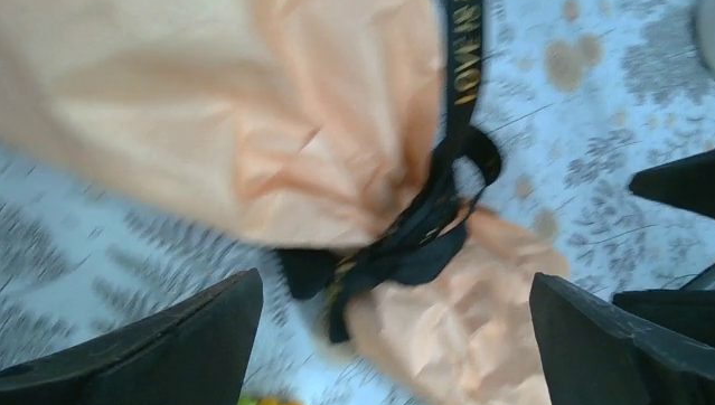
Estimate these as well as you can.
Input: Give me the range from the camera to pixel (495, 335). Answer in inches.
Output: The camera is 10.8 in from pixel (495, 335).
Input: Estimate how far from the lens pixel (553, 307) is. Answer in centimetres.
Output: Close to 12.3 cm.
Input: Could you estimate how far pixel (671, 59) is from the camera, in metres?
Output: Looks like 0.462 m.
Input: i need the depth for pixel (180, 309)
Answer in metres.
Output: Roughly 0.110 m.
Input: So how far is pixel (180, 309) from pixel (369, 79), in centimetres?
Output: I'd say 16.0 cm.
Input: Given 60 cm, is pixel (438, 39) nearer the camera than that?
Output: yep
